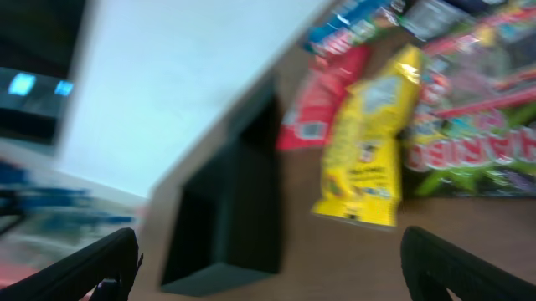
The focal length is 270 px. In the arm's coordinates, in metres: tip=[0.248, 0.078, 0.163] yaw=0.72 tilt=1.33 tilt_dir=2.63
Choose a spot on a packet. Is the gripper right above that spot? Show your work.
Packet: pixel (470, 143)
Where the gripper would land: below the picture
Gap right in the picture ≈ 0.047 m
Gap up in the picture ≈ 0.105 m
Picture right, in the arm's axes = (cos(yaw), sin(yaw)) = (cos(0.72), sin(0.72)) = (0.752, 0.659)
Picture up, in the arm's axes = (-sin(yaw), cos(yaw)) = (-0.659, 0.752)
Move = gap right × picture right + gap up × picture up = 0.047 × (0.752, 0.659) + 0.105 × (-0.659, 0.752) = (-0.034, 0.110) m
New position = tip + move = (0.248, 0.078) + (-0.034, 0.110) = (0.214, 0.188) m
Length of the move = √((-0.034)² + 0.110²) = 0.115 m
Lined up (within 0.02 m)? 0.115 ≥ 0.02, so no
